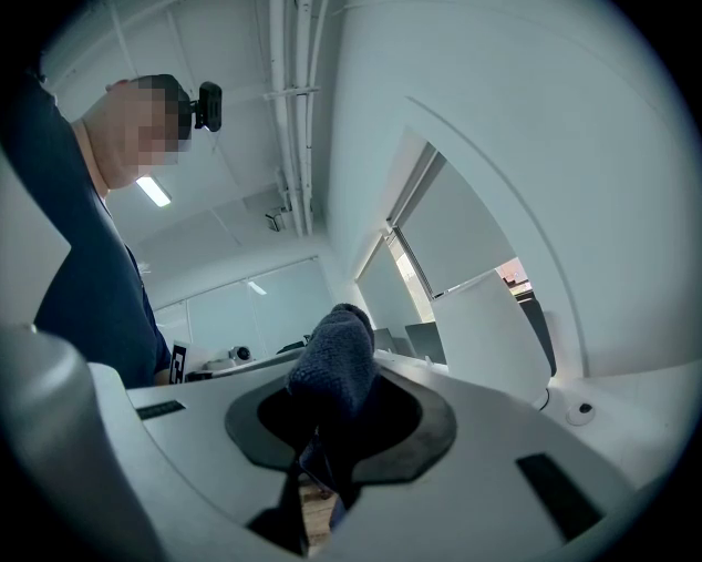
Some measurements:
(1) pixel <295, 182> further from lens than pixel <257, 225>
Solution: No
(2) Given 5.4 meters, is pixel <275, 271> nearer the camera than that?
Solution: Yes
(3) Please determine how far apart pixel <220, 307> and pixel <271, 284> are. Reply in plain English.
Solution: Pixel <220, 307> and pixel <271, 284> are 0.96 meters apart.
